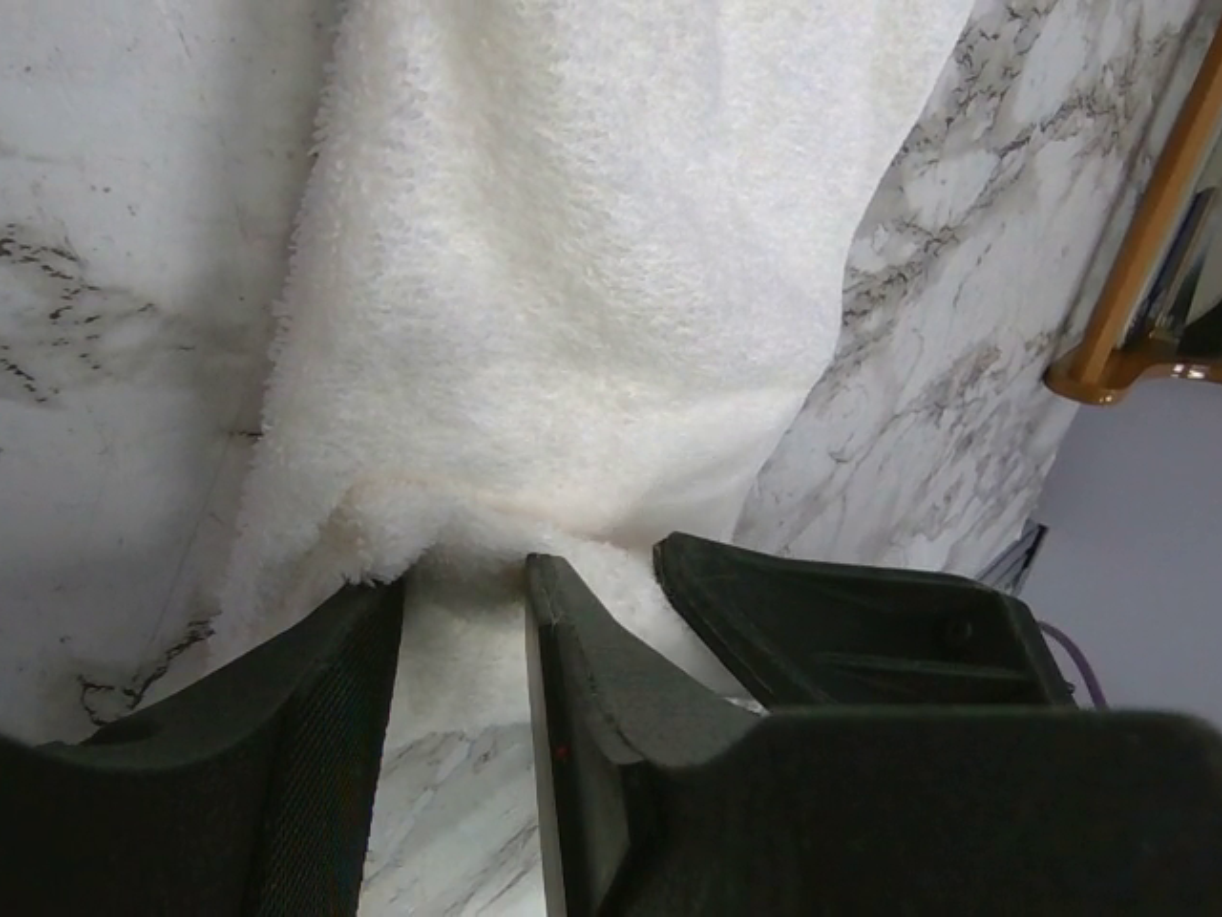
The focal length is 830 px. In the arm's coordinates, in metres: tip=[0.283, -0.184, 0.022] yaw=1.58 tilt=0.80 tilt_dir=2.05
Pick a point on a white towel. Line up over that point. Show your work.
White towel: pixel (606, 161)
Going straight down, the gripper lands at: (453, 568)
Offset right in the image: about 0.033 m
Offset up in the image: about 0.067 m
Image right, in the arm's axes = (cos(yaw), sin(yaw)) = (cos(1.58), sin(1.58)) = (-0.009, 1.000)
Image up, in the arm's axes = (-sin(yaw), cos(yaw)) = (-1.000, -0.009)
Move = offset right * image right + offset up * image up = 0.033 * (-0.009, 1.000) + 0.067 * (-1.000, -0.009) = (-0.067, 0.032) m
Goal = tip + move = (0.283, -0.184) + (-0.067, 0.032) = (0.216, -0.152) m
Length of the move = sqrt((-0.067)^2 + 0.032^2) = 0.074 m
Already lined up (within 0.02 m)? 0.074 >= 0.02, so no
